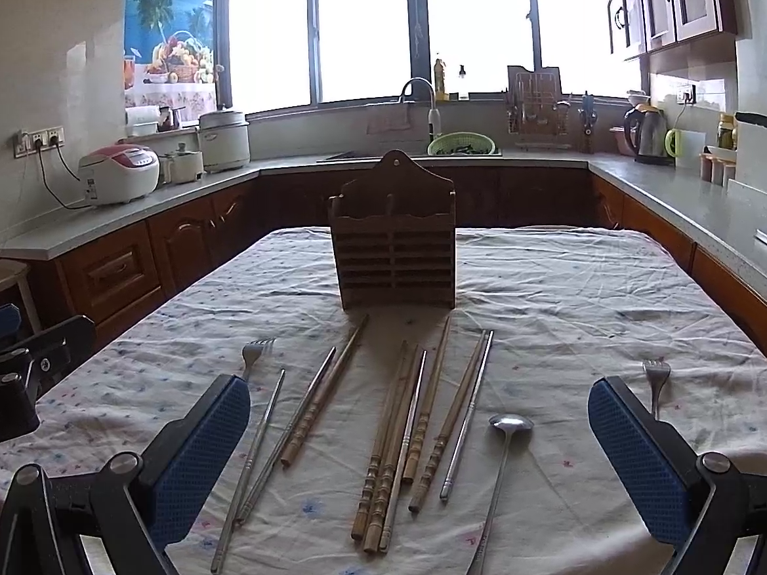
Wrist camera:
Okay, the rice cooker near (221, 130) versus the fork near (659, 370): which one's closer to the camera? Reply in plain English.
The nearer one is the fork.

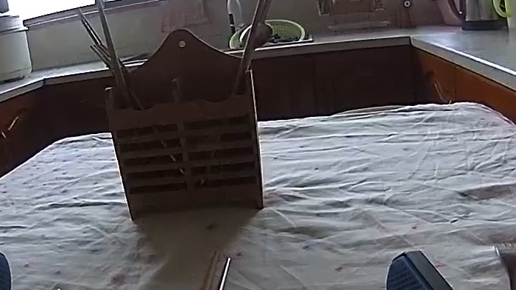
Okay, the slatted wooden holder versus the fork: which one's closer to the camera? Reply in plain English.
The nearer one is the fork.

